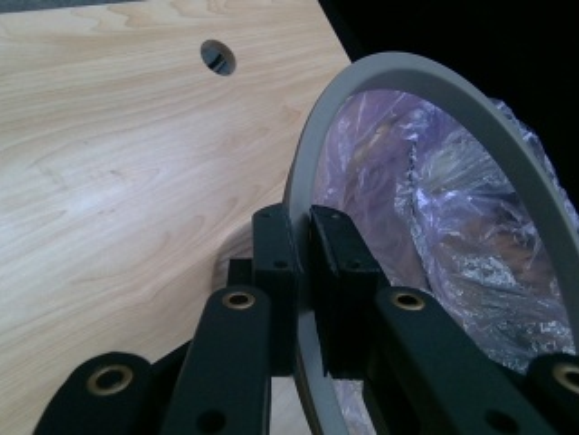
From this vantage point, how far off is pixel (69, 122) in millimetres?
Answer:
Approx. 351 mm
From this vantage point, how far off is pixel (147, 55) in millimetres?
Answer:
Approx. 421 mm
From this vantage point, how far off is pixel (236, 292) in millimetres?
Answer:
Approx. 74 mm
